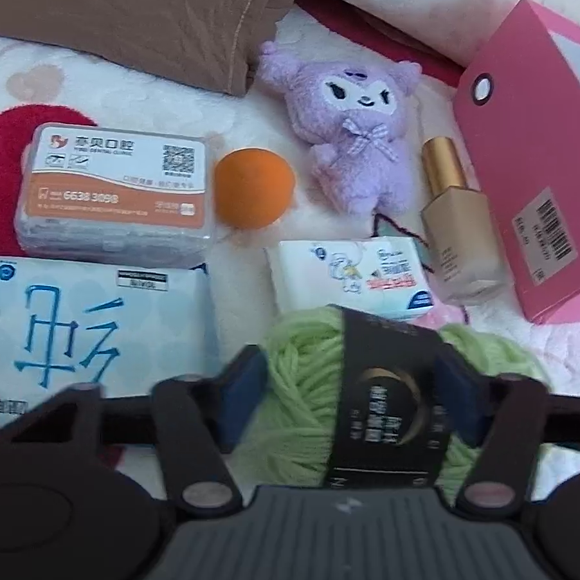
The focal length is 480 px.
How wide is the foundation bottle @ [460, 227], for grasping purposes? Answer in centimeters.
4.1cm
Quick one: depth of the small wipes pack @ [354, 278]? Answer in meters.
0.231m
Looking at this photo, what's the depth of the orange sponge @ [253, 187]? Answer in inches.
8.8in
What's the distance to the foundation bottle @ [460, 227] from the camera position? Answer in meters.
0.274m
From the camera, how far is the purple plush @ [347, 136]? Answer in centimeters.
26.2cm
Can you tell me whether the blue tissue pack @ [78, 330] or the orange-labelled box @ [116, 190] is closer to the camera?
The blue tissue pack
